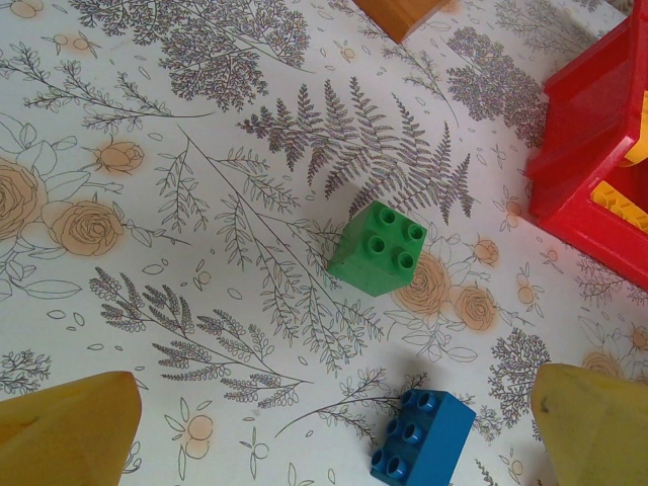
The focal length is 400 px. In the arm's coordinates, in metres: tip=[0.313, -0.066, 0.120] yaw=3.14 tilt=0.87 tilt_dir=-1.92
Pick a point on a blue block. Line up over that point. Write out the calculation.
Blue block: pixel (420, 437)
Where the gripper would land: (253, 388)
Gap right in the picture ~ 0.071 m
Gap up in the picture ~ -0.023 m
Picture right, in the arm's axes = (cos(yaw), sin(yaw)) = (cos(3.14), sin(3.14)) = (-1.000, 0.002)
Picture up, in the arm's axes = (-sin(yaw), cos(yaw)) = (-0.002, -1.000)
Move = gap right * picture right + gap up * picture up = 0.071 * (-1.000, 0.002) + (-0.023) * (-0.002, -1.000) = (-0.071, 0.023) m
Target = tip + move = (0.313, -0.066) + (-0.071, 0.023) = (0.242, -0.043) m
Distance to move = sqrt((-0.071)**2 + 0.023**2) = 0.075 m
Already lined up (within 0.02 m)? 0.075 >= 0.02, so no
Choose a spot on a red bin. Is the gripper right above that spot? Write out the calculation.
Red bin: pixel (592, 151)
Where the gripper would land: (253, 388)
Gap right in the picture ~ 0.184 m
Gap up in the picture ~ 0.129 m
Picture right, in the arm's axes = (cos(yaw), sin(yaw)) = (cos(3.14), sin(3.14)) = (-1.000, 0.002)
Picture up, in the arm's axes = (-sin(yaw), cos(yaw)) = (-0.002, -1.000)
Move = gap right * picture right + gap up * picture up = 0.184 * (-1.000, 0.002) + 0.129 * (-0.002, -1.000) = (-0.184, -0.129) m
Target = tip + move = (0.313, -0.066) + (-0.184, -0.129) = (0.129, -0.195) m
Distance to move = sqrt((-0.184)**2 + (-0.129)**2) = 0.225 m
Lined up (within 0.02 m)? 0.225 >= 0.02, so no
